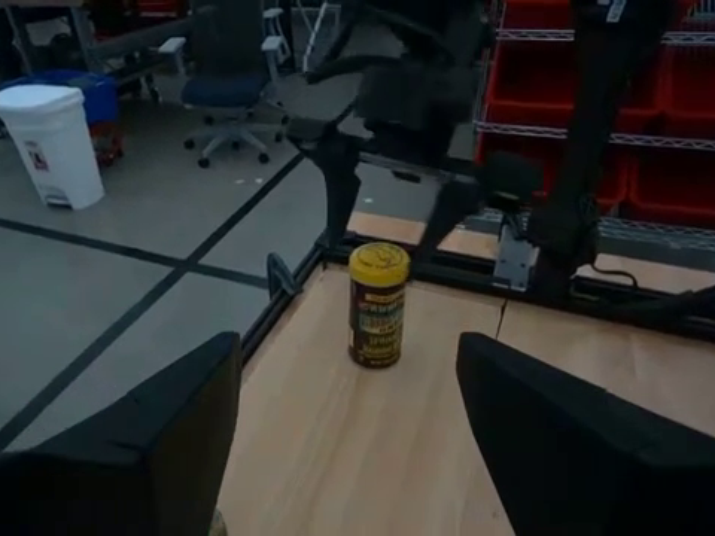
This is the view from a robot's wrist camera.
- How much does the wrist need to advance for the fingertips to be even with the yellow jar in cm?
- about 27.0cm
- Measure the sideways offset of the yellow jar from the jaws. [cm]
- 4.7cm to the right
